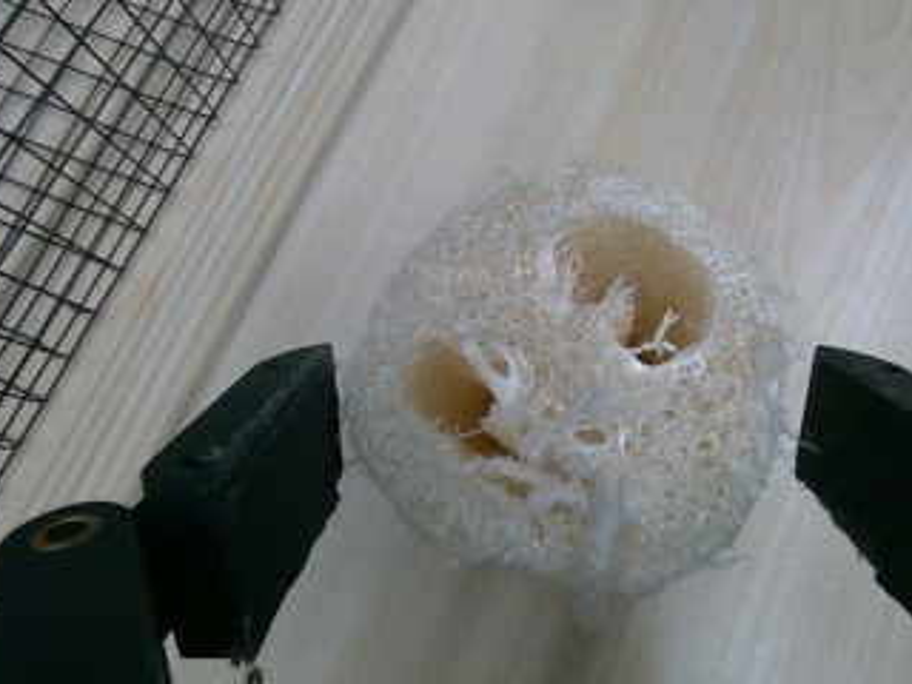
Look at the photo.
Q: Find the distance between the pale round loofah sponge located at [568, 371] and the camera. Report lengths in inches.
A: 3.3in
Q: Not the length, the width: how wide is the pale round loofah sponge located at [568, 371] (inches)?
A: 2.3in
